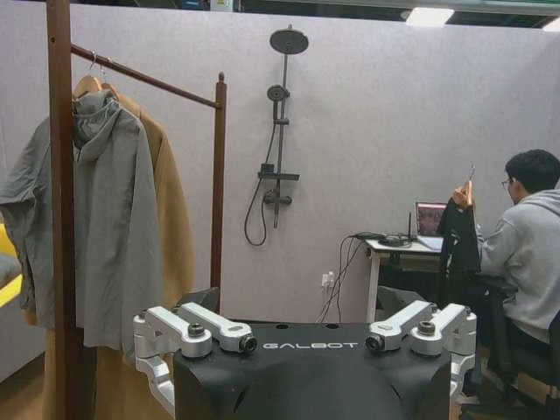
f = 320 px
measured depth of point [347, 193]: 214 centimeters
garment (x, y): [460, 238]
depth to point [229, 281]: 222 centimeters
